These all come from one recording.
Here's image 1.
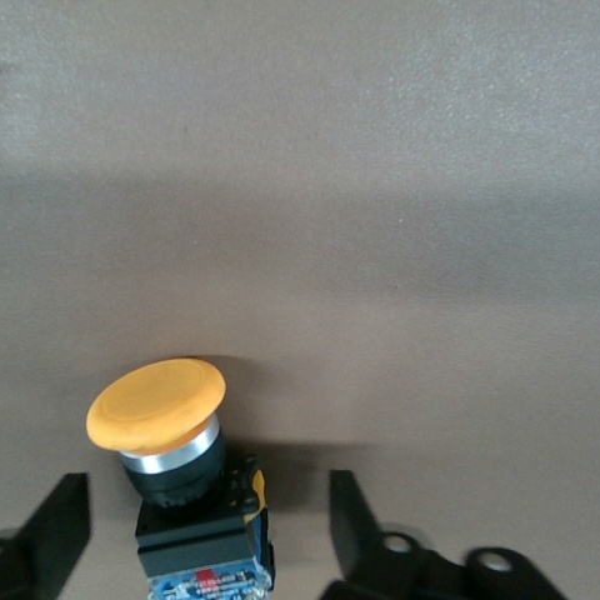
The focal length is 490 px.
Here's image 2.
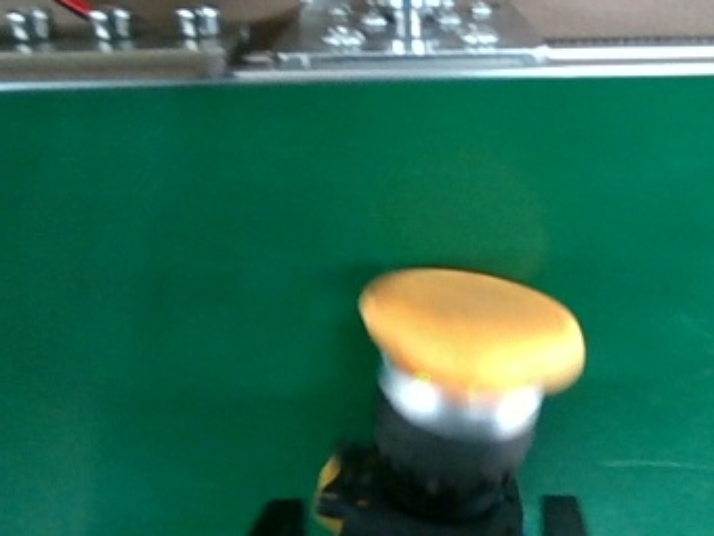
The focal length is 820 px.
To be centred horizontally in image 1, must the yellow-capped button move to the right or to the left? right
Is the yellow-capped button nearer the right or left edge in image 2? right
